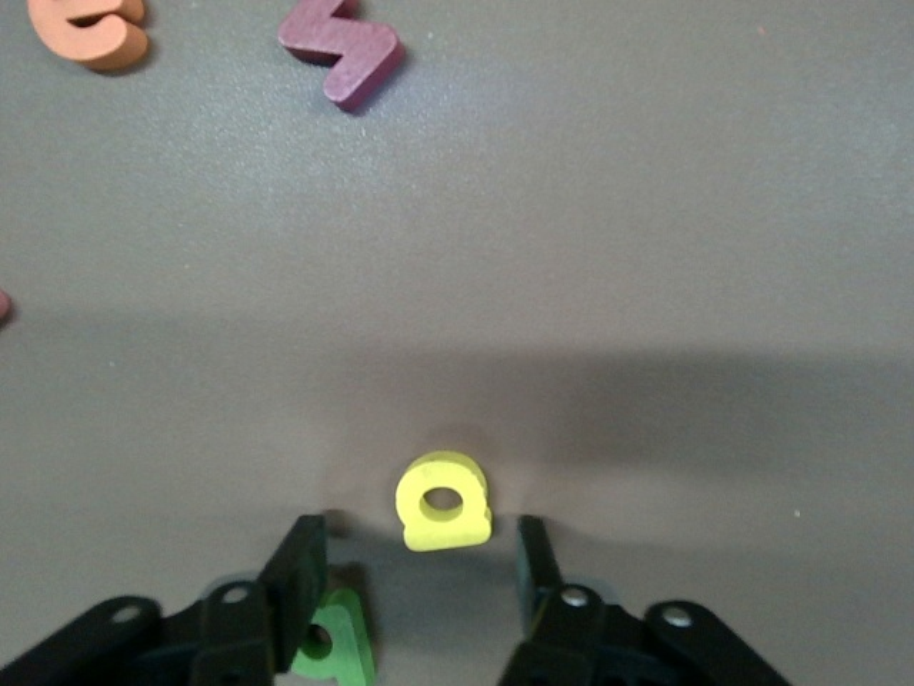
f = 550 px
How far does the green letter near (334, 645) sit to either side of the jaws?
2.5 centimeters left or so.
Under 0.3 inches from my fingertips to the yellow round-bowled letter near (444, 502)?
no
